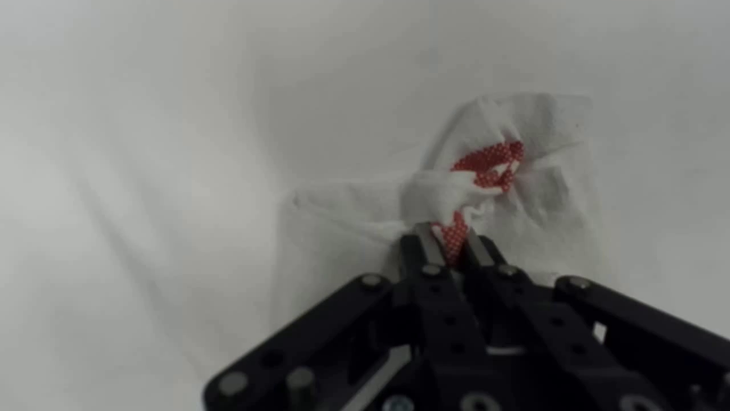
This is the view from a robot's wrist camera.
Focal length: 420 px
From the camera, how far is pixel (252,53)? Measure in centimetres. 17.0 centimetres
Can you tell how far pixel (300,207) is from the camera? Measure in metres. 0.179 metres
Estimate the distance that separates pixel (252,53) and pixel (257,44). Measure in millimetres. 4 millimetres
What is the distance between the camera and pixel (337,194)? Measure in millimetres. 177 millimetres
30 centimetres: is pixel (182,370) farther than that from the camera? No
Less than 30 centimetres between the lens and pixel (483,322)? Yes
